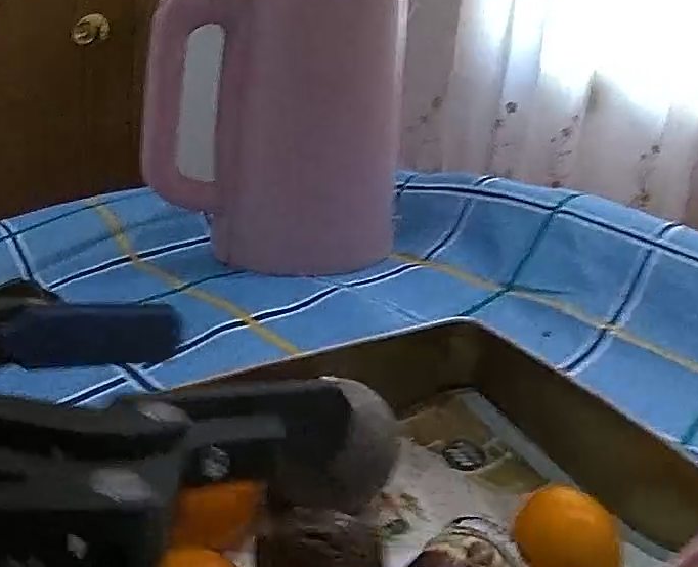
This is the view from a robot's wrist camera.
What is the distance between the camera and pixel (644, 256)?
38.4 centimetres
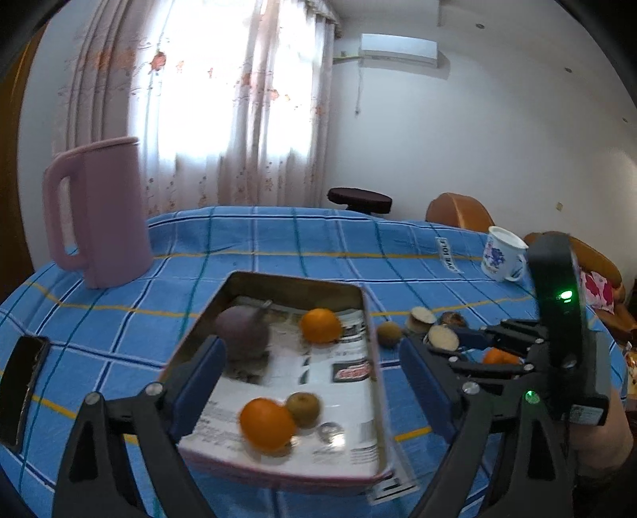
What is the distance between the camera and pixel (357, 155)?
236.6 centimetres
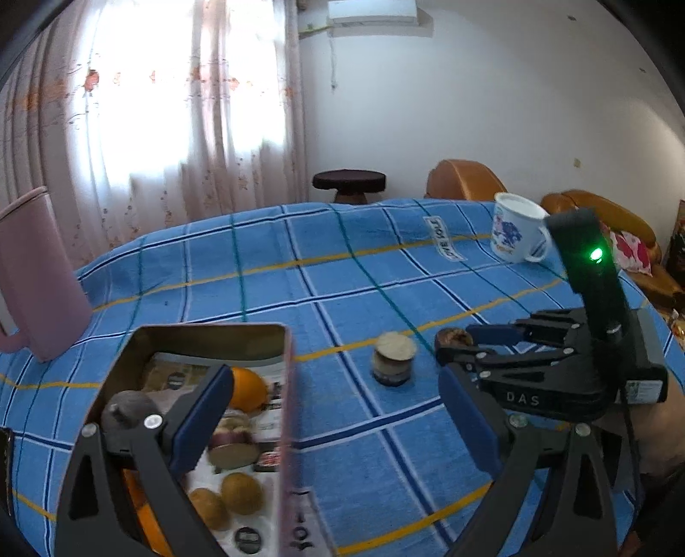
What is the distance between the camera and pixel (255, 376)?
17.4 centimetres
